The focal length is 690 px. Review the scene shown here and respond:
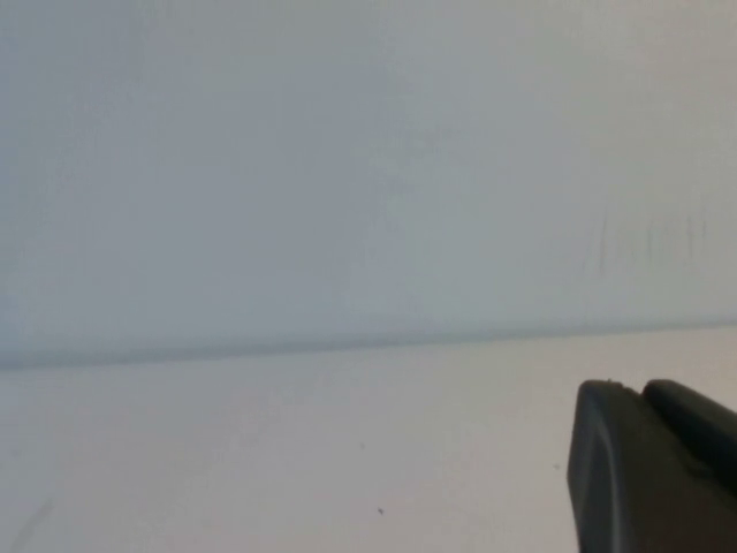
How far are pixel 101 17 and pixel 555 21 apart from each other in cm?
37.5

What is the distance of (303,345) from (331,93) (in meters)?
0.25

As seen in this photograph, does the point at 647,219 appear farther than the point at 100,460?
Yes

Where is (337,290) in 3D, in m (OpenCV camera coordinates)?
(-0.026, 0.005, 0.683)

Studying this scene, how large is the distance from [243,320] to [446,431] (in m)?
0.25

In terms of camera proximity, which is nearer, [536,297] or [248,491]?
[248,491]

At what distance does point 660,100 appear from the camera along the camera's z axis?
0.62m

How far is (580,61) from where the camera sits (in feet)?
1.98

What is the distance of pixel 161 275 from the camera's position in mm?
668

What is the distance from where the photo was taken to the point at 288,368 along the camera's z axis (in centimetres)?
69.5

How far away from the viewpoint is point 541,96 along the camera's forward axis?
61.5cm

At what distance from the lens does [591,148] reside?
63.6 centimetres

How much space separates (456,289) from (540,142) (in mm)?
161

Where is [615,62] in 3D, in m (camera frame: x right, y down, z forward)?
(0.217, -0.193, 0.606)

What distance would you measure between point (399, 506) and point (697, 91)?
0.45 m

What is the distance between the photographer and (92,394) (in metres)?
0.65

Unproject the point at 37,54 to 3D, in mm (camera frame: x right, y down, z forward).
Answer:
(-271, -192, 581)

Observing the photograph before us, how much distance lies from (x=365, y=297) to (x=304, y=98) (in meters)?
0.20

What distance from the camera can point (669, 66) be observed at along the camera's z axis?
0.61 m

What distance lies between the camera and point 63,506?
473 mm
